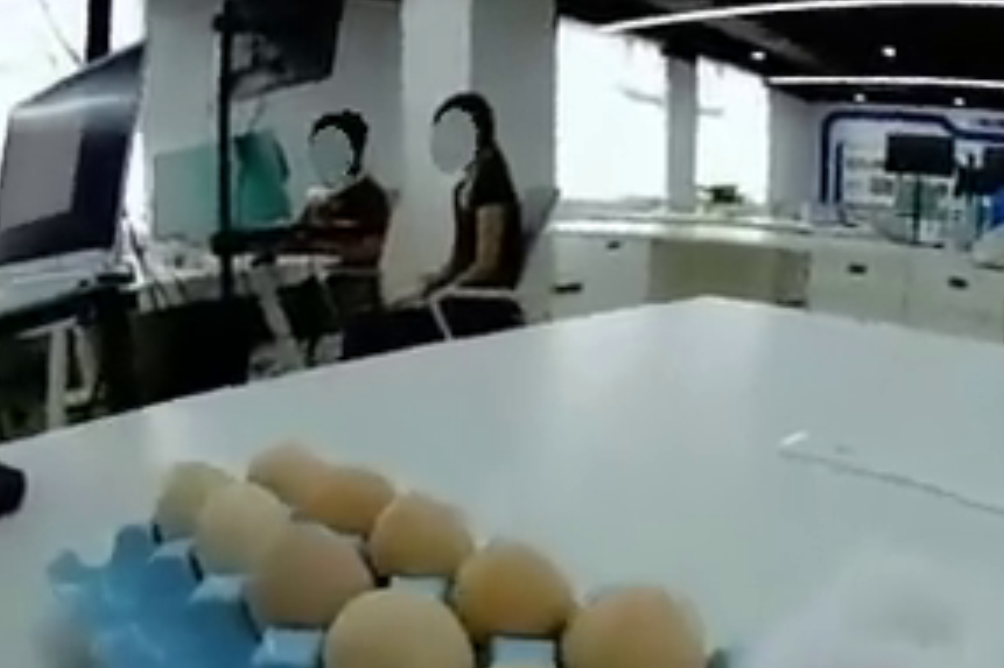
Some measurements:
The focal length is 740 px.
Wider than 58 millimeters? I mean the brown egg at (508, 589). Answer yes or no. no
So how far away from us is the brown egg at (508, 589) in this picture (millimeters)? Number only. 214
